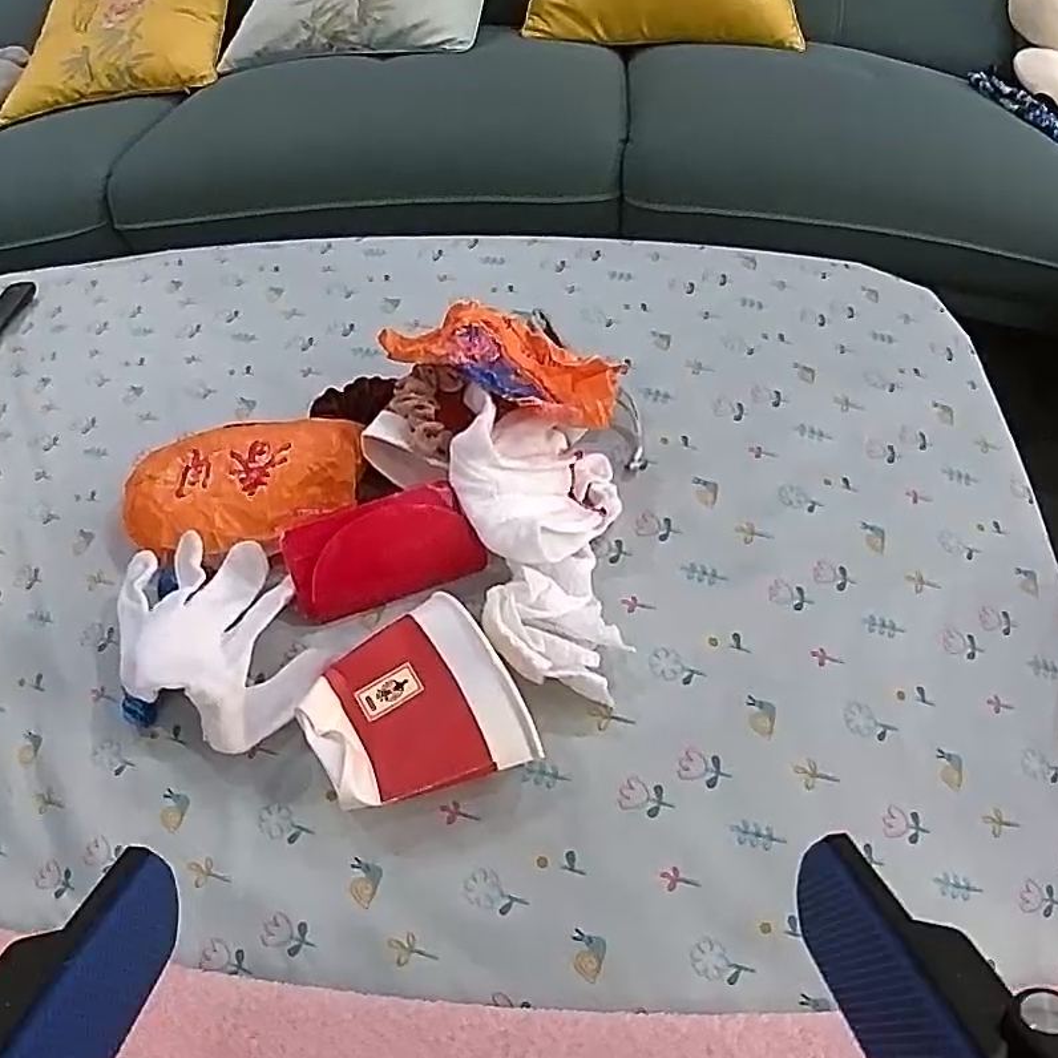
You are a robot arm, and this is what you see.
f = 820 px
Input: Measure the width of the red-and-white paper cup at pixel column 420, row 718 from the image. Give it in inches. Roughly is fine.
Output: Somewhere near 3 inches.
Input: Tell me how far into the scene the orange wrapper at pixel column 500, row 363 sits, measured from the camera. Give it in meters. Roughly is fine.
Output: Maybe 0.41 meters.
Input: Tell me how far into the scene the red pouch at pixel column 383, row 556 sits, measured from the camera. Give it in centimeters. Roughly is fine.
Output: I'd estimate 40 centimeters.
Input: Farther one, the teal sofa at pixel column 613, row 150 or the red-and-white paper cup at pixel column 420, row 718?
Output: Looks like the teal sofa.
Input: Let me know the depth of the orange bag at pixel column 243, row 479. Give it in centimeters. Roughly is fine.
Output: It's roughly 42 centimeters from the lens.
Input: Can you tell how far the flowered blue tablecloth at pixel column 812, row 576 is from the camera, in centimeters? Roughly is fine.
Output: It's about 40 centimeters away.
